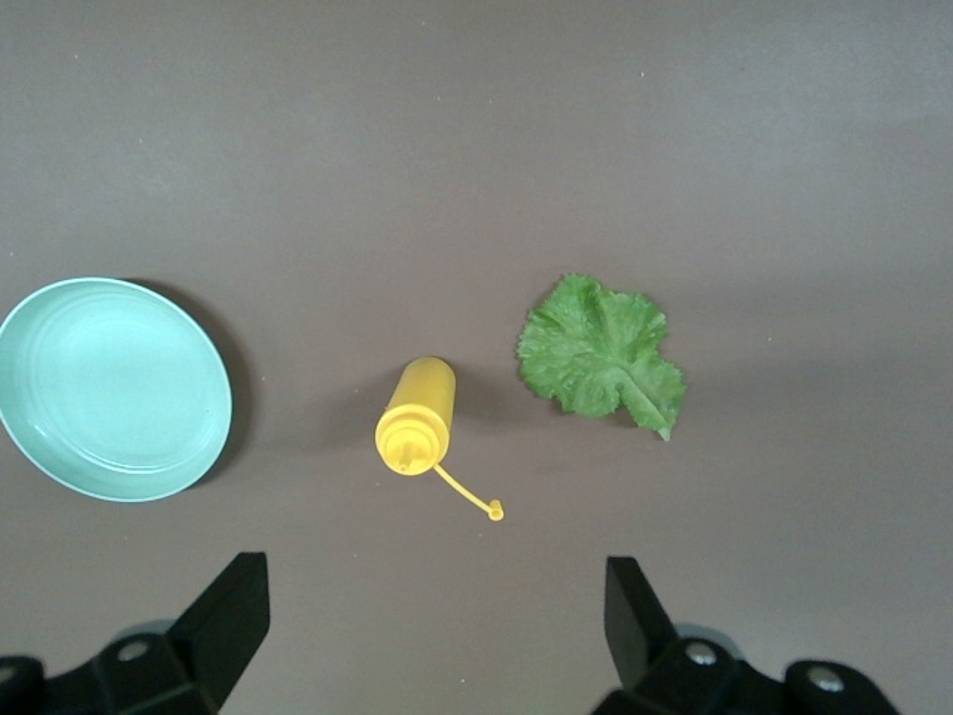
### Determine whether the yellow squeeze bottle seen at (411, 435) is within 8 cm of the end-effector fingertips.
no

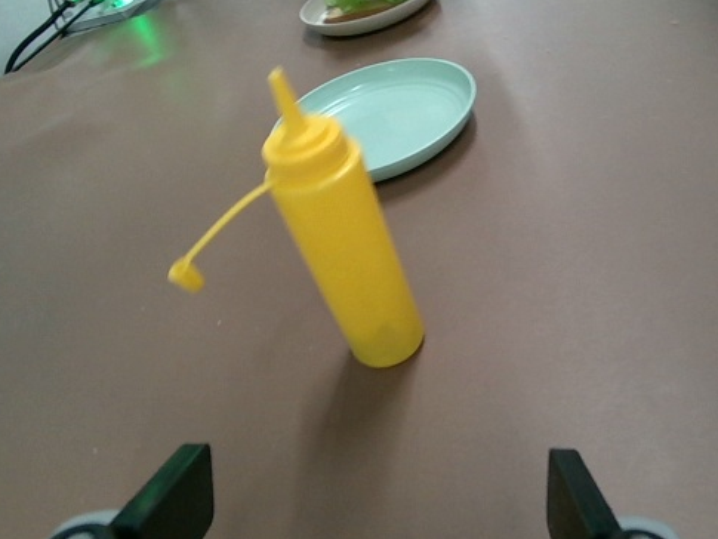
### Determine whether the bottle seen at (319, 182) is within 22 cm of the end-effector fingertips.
yes

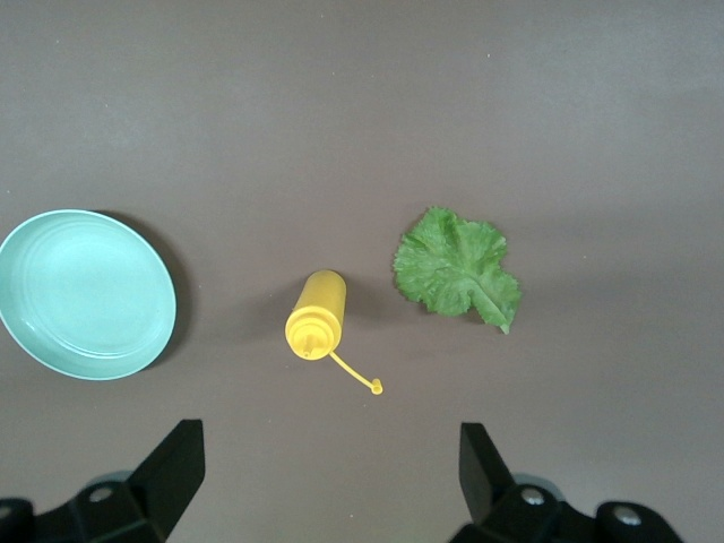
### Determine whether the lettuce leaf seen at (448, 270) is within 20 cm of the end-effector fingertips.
no

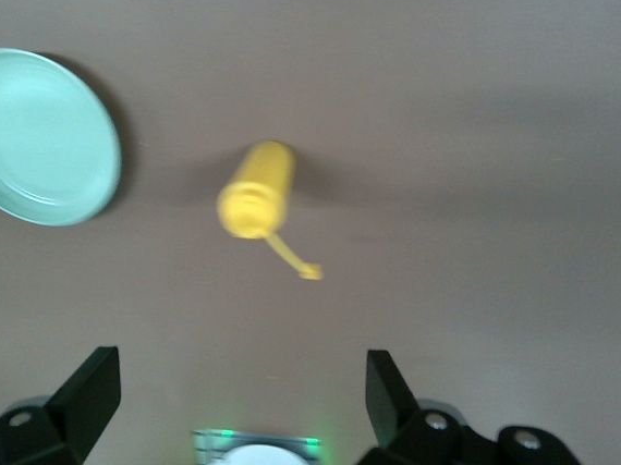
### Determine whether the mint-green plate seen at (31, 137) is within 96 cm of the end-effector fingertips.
yes

